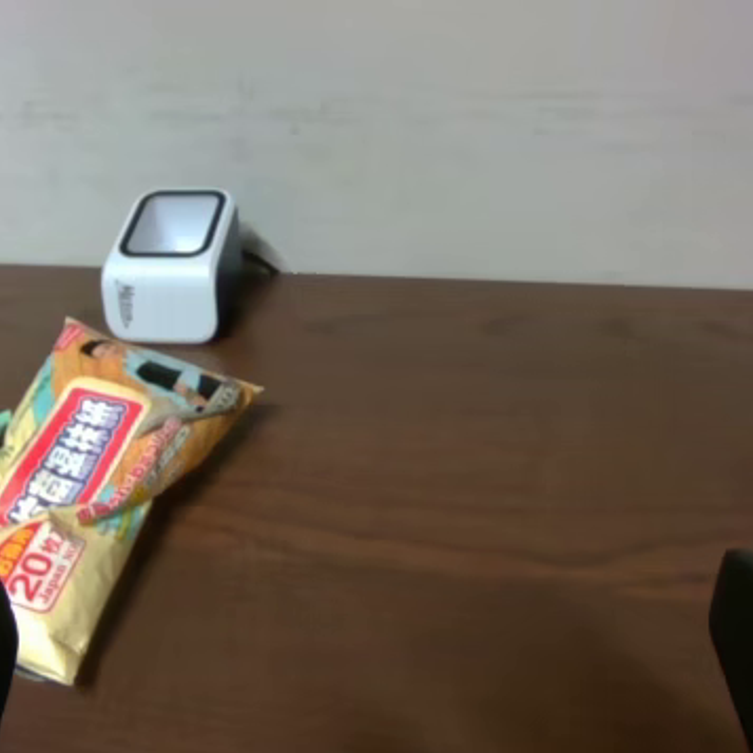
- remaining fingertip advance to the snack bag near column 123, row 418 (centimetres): 23.0
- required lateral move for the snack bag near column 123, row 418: left
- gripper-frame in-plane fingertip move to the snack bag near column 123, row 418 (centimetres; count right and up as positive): [-11.4, -9.0]
